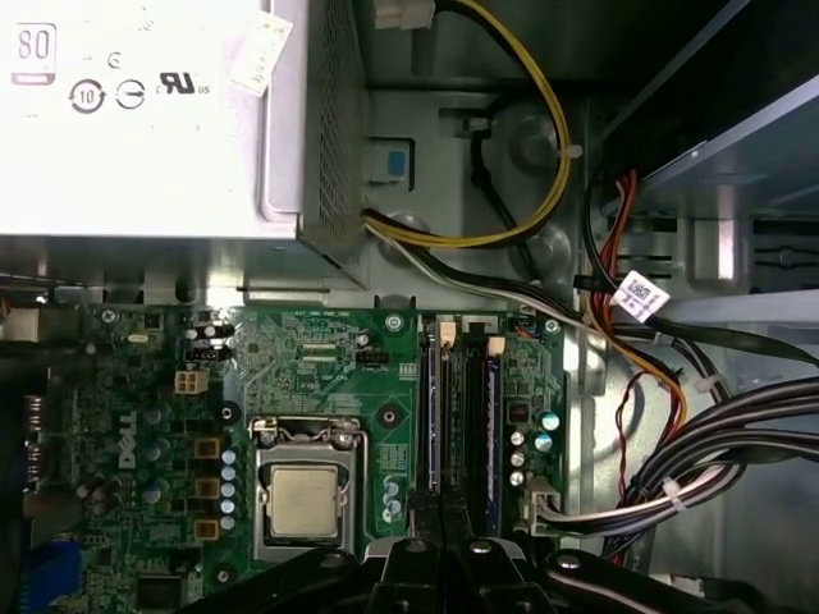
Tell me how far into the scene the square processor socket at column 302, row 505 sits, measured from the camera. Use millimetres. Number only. 226
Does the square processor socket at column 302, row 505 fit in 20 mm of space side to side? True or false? False
